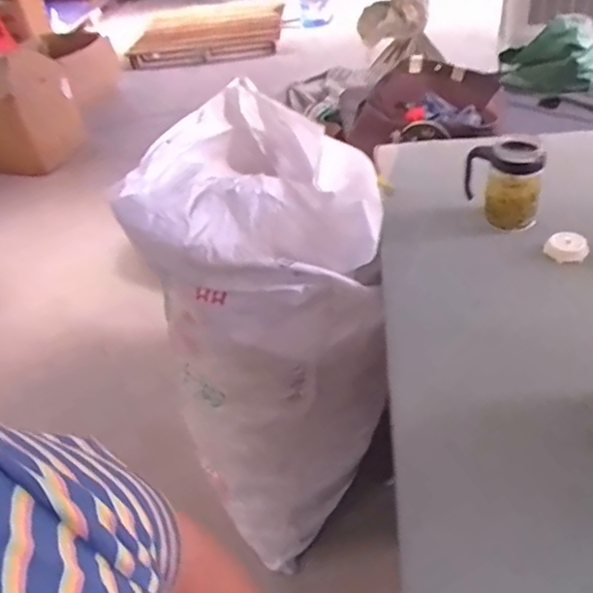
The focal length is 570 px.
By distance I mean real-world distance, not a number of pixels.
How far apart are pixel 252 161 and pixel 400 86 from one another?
0.414 m

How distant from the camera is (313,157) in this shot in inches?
41.22

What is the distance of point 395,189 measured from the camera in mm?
1037

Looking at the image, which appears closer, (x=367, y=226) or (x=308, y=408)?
(x=367, y=226)

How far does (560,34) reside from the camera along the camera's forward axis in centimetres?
155.1

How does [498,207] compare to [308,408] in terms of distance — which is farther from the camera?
[308,408]

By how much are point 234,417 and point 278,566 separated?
1.242 ft

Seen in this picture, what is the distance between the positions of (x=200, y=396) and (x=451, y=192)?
0.591 metres

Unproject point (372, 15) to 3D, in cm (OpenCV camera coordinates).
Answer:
(30.8, -114.1, 232.1)

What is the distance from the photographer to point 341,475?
1.189 meters

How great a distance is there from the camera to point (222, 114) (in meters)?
1.135

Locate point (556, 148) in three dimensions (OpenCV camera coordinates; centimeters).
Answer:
(49.7, -28.2, 109.3)

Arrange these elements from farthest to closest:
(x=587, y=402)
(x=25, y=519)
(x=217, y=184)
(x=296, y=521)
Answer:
(x=296, y=521), (x=217, y=184), (x=587, y=402), (x=25, y=519)

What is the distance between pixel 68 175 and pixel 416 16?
1580 millimetres

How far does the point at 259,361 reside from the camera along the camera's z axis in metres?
0.931

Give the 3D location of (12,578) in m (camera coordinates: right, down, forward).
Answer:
(-0.106, 0.105, 0.213)

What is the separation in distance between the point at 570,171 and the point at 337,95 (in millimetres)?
1106

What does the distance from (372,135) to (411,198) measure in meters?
0.345

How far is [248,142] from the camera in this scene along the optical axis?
3.818 feet

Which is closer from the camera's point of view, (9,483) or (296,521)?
(9,483)

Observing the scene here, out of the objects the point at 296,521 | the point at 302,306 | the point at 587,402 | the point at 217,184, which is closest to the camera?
the point at 587,402

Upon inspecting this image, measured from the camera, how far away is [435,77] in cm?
132.2

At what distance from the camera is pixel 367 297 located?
89.6 cm
